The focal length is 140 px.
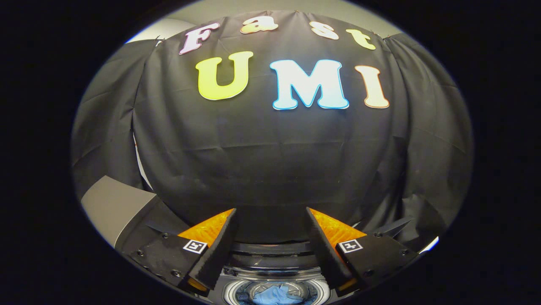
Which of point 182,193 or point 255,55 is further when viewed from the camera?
point 182,193

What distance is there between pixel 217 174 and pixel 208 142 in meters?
0.201

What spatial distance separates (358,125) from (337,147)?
0.567ft

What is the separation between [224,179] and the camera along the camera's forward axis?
718mm

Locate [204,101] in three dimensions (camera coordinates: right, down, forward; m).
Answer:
(-0.356, -0.335, 0.580)

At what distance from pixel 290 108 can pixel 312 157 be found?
0.283 metres

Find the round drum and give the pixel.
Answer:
[230, 292]

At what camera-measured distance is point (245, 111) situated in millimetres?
605

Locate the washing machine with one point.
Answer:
(274,264)

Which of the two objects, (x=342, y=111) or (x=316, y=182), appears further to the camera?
(x=316, y=182)

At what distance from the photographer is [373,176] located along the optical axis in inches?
26.62

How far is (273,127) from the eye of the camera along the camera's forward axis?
0.623m

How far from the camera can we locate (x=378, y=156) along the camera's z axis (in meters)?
0.620

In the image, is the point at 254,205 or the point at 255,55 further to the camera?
the point at 254,205

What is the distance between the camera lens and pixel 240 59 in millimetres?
514

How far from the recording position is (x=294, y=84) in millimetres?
538

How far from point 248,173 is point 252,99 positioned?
0.423 m

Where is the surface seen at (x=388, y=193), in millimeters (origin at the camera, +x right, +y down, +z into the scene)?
(781, 275, 681)

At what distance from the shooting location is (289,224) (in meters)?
0.833
